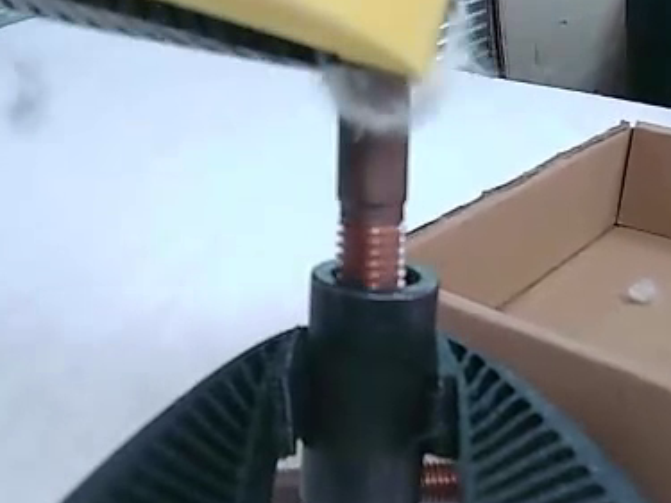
- the point at x=448, y=122 or the point at x=58, y=312 in front: the point at x=58, y=312
- depth offset the point at x=441, y=185 relative to the point at x=652, y=412: 21 cm
- camera range to the black sleeve at x=371, y=400: 12 cm
- foreground pick, the point at x=86, y=208 vs the point at x=65, y=129: the point at x=86, y=208
- the point at x=224, y=335 camera depth: 27 cm
- Distance (the black sleeve at x=371, y=400, the point at x=58, y=312): 20 cm
